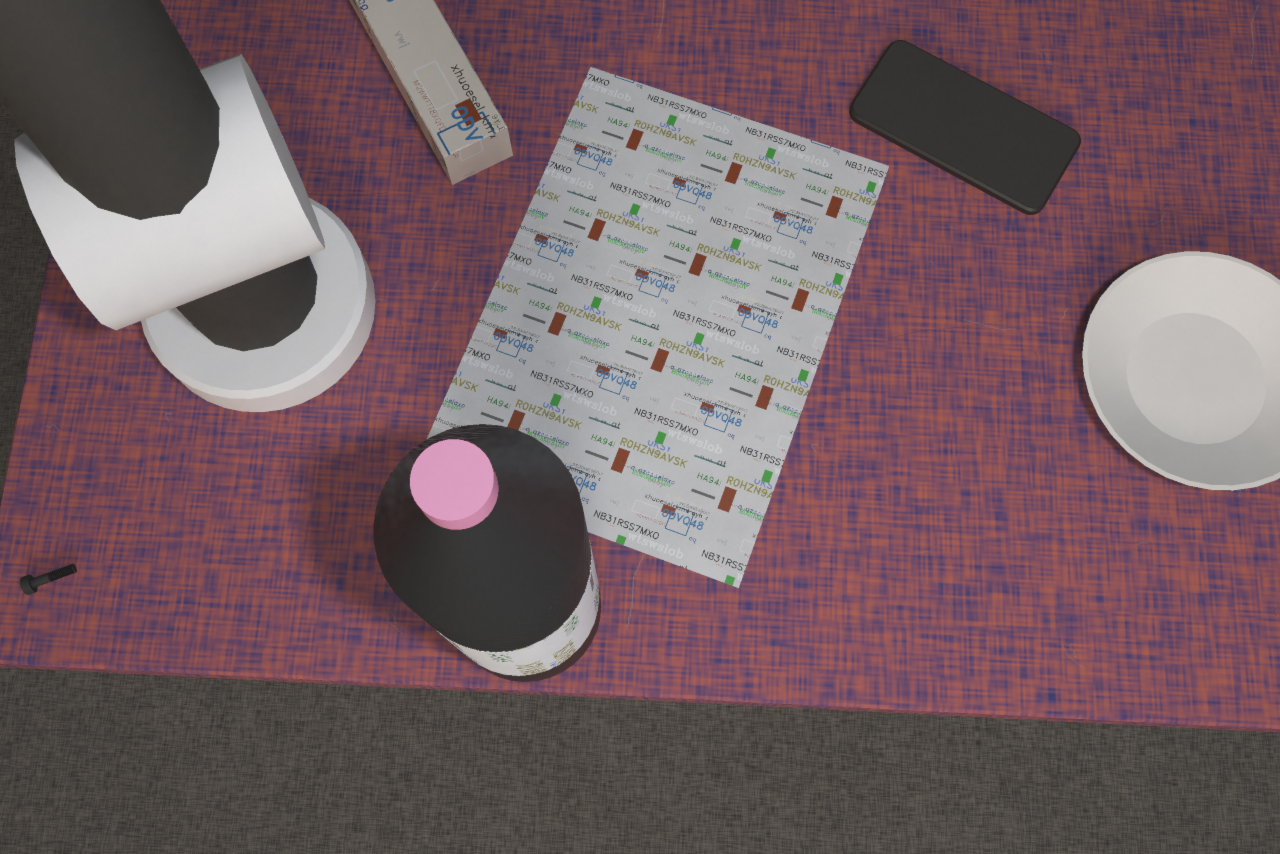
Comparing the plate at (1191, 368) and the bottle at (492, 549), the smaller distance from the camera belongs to the bottle.
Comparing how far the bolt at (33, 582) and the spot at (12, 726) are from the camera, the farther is the spot at (12, 726).
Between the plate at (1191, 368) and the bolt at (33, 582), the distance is 71.2cm.
